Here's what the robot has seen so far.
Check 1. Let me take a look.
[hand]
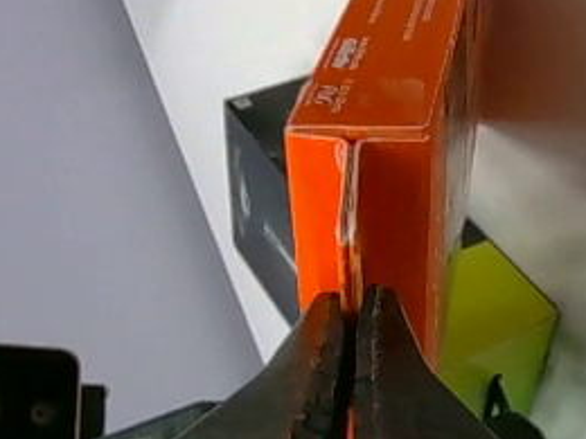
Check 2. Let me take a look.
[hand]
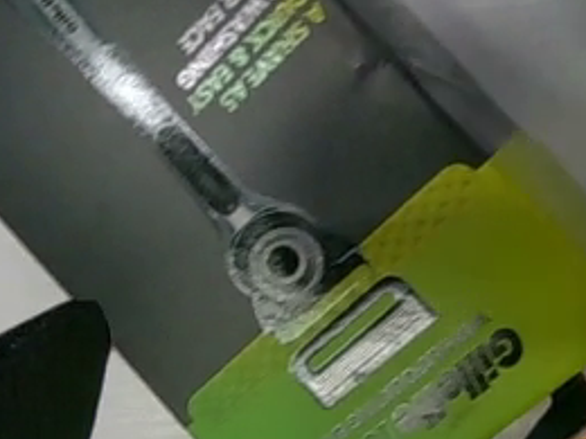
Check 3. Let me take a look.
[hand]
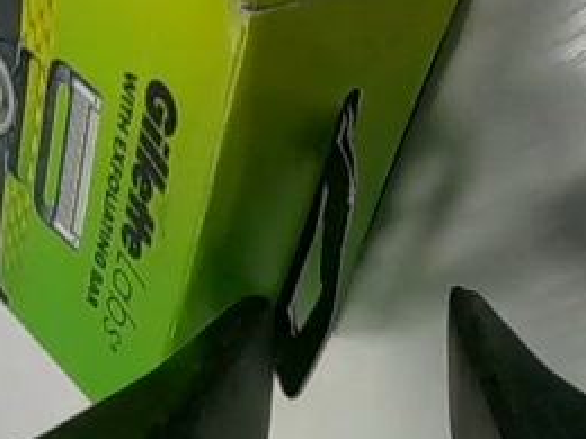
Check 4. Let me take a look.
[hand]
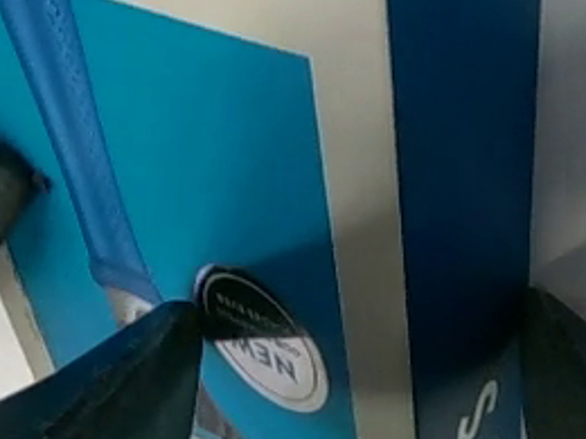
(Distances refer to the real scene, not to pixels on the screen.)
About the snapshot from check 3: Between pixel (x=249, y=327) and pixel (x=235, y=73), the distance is 3.6 centimetres.
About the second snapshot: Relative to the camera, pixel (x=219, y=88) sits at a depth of 19.0 centimetres.
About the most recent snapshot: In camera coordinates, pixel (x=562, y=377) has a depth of 11.1 centimetres.
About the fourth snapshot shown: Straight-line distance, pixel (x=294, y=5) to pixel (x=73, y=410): 4.9 centimetres.
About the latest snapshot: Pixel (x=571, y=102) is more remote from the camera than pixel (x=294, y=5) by 2.4 centimetres.
